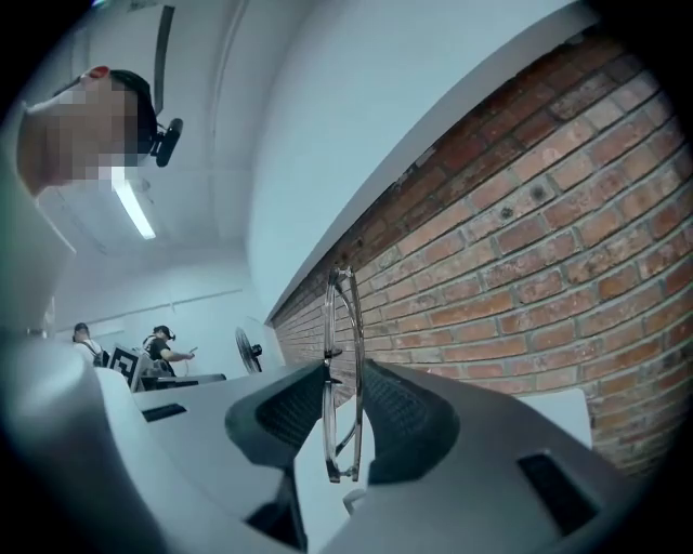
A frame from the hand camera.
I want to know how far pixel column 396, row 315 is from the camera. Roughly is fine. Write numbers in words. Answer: Twenty-one inches
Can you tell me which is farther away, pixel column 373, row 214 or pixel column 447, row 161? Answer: Pixel column 373, row 214
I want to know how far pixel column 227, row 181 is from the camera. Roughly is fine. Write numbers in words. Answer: Sixty-two inches
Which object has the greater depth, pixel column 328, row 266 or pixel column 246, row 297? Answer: Pixel column 246, row 297
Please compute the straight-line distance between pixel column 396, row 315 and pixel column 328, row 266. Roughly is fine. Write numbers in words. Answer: Seventeen inches
